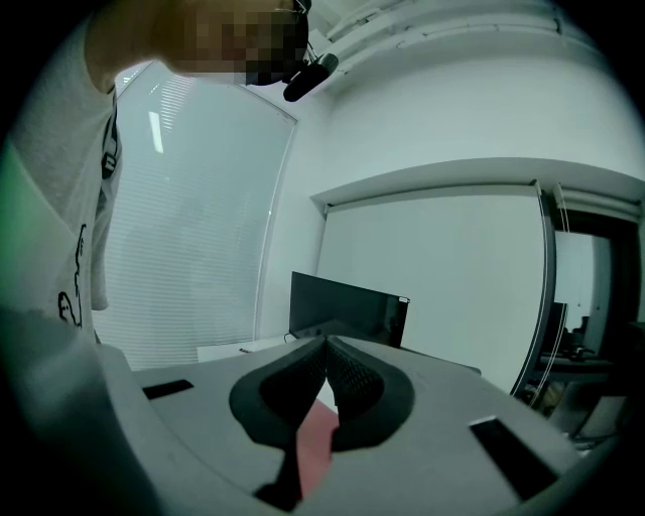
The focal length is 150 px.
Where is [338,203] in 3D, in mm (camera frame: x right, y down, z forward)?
(109, -432, 1132)

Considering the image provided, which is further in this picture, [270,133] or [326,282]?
[270,133]

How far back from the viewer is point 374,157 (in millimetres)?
764

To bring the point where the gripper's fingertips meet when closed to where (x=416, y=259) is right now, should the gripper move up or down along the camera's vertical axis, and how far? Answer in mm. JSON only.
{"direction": "up", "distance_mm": 49}

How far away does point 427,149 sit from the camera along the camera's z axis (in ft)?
1.815

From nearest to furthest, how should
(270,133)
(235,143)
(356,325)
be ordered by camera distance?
(356,325)
(235,143)
(270,133)

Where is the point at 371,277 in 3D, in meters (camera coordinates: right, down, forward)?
(0.276, 0.110, 0.857)

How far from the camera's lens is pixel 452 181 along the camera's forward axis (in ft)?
1.915

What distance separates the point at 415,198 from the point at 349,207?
452 mm

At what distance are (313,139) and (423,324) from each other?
1.526 metres

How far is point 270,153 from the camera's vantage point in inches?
35.60

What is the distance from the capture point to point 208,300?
71.7cm

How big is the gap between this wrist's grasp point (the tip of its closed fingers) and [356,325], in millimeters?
446

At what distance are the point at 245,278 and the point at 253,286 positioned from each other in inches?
2.96

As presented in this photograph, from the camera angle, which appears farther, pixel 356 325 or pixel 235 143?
pixel 235 143

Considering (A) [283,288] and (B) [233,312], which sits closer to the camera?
(B) [233,312]

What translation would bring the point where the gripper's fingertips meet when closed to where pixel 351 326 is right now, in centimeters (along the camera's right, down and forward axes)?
(10.5, 18.9, 40.7)

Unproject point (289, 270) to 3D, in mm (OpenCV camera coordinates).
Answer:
(-243, 84, 1056)

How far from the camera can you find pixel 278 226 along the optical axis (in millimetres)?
984

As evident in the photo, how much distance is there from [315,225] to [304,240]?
162 millimetres

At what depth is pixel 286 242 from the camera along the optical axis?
1032 mm

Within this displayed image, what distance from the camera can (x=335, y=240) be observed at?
1090 mm

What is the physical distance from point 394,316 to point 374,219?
0.650 metres

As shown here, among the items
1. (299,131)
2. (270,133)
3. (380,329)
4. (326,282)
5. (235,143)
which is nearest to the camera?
(380,329)

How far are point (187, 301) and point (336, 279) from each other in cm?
91.3

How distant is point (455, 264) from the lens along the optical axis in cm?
56.4

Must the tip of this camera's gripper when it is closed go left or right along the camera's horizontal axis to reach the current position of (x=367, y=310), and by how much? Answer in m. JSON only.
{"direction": "right", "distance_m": 0.148}
